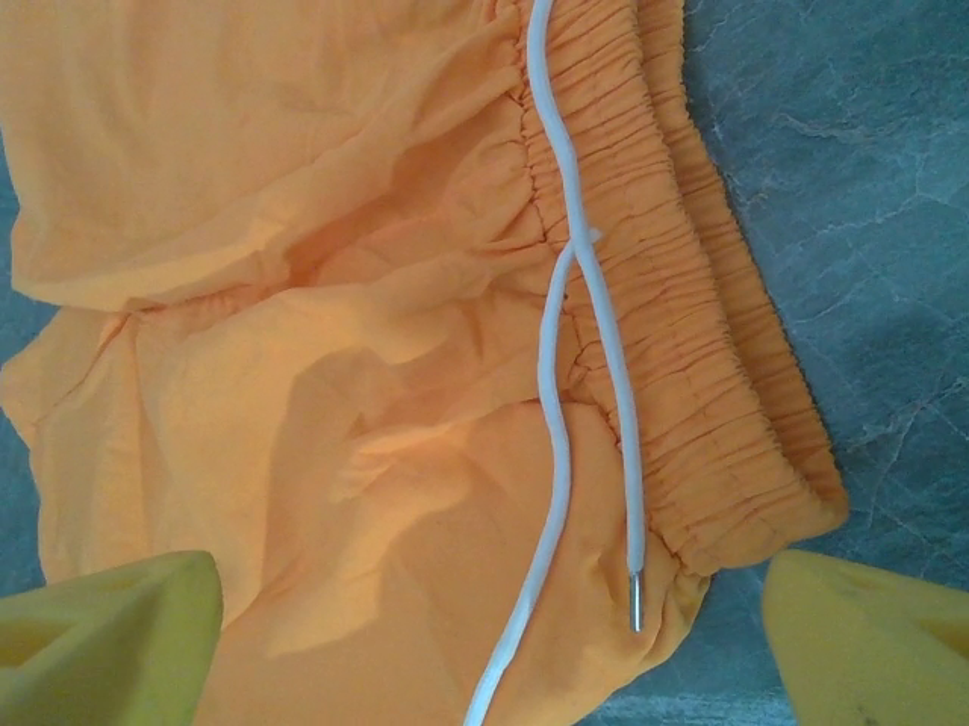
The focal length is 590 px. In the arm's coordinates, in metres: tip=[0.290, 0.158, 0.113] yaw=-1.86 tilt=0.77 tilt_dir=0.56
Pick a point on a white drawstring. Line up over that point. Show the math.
White drawstring: pixel (559, 439)
Spot straight below the gripper: (660, 498)
Gap right in the picture ≈ -0.029 m
Gap up in the picture ≈ 0.013 m
Picture right, in the arm's axes = (cos(yaw), sin(yaw)) = (cos(-1.86), sin(-1.86)) = (-0.285, -0.958)
Picture up, in the arm's axes = (-sin(yaw), cos(yaw)) = (0.958, -0.285)
Move = gap right · picture right + gap up · picture up = -0.029 · (-0.285, -0.958) + 0.013 · (0.958, -0.285) = (0.021, 0.024) m
New position = tip + move = (0.290, 0.158) + (0.021, 0.024) = (0.311, 0.182) m
Distance to move = √(0.021² + 0.024²) = 0.032 m
Lined up to begin with (within 0.02 m)? 0.032 ≥ 0.02, so no
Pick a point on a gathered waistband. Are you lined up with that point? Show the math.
Gathered waistband: pixel (727, 380)
Spot straight below the gripper: (660, 498)
Gap right in the picture ≈ 0.017 m
Gap up in the picture ≈ 0.030 m
Picture right, in the arm's axes = (cos(yaw), sin(yaw)) = (cos(-1.86), sin(-1.86)) = (-0.285, -0.958)
Picture up, in the arm's axes = (-sin(yaw), cos(yaw)) = (0.958, -0.285)
Move = gap right · picture right + gap up · picture up = 0.017 · (-0.285, -0.958) + 0.030 · (0.958, -0.285) = (0.024, -0.025) m
New position = tip + move = (0.290, 0.158) + (0.024, -0.025) = (0.314, 0.133) m
Distance to move = √(0.024² + (-0.025)²) = 0.035 m
Lined up (within 0.02 m)? 0.035 ≥ 0.02, so no
